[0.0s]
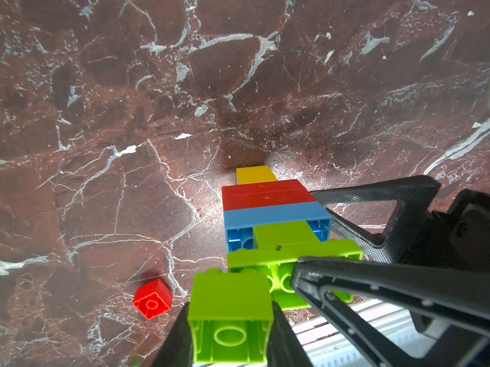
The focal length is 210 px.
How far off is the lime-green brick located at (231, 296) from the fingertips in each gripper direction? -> left: 0.0 centimetres, up: 1.5 centimetres and back: 0.5 centimetres
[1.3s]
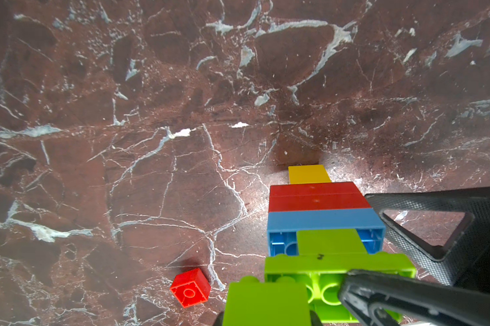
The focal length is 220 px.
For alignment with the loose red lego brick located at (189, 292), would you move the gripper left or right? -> left
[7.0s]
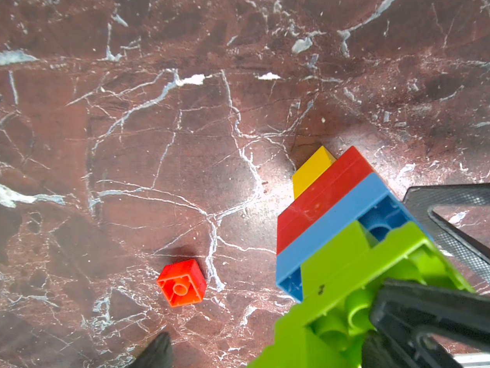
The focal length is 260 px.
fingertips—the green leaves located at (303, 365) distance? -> 1.7 centimetres
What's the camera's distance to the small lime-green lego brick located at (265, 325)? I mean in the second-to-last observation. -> 7.8 centimetres
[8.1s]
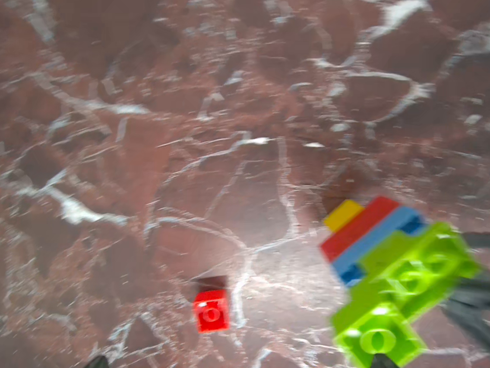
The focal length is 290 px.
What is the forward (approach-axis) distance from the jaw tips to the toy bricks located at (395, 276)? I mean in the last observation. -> 6.6 centimetres
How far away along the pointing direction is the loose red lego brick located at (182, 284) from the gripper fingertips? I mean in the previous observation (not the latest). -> 11.2 centimetres
